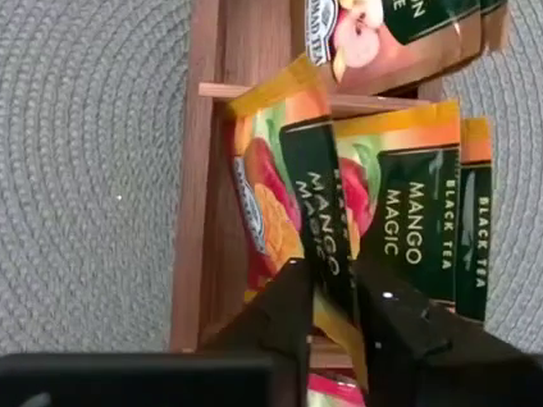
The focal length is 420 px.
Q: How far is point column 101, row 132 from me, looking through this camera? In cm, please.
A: 17
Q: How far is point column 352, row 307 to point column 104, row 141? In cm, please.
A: 13
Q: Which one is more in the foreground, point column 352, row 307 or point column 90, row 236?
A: point column 352, row 307
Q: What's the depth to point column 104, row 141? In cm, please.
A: 17
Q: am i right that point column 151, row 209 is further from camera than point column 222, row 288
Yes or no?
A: yes
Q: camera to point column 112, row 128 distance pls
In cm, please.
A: 17
